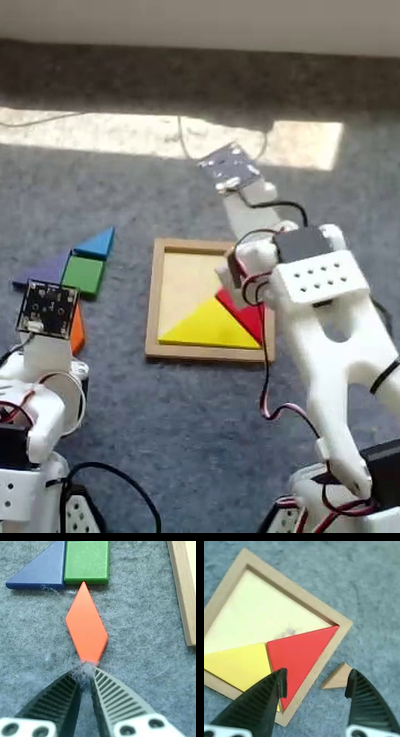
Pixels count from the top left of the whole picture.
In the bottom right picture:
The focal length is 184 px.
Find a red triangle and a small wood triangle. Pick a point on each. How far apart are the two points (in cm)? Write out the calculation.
Red triangle: pixel (303, 649), depth: about 17.0 cm
Small wood triangle: pixel (336, 677), depth: about 17.5 cm
Difference across the image: about 4.3 cm
Depth difference = 17.5 - 17.0 = 0.5 cm
Total distance = sqrt(difference across the image^2 + depth difference^2) = sqrt(4.3^2 + 0.5^2) = 4.3 cm
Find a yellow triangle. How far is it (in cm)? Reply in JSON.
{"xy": [233, 664], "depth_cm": 16.8}
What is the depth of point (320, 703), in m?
0.19
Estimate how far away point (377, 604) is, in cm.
18.0
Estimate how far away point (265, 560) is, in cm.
16.9
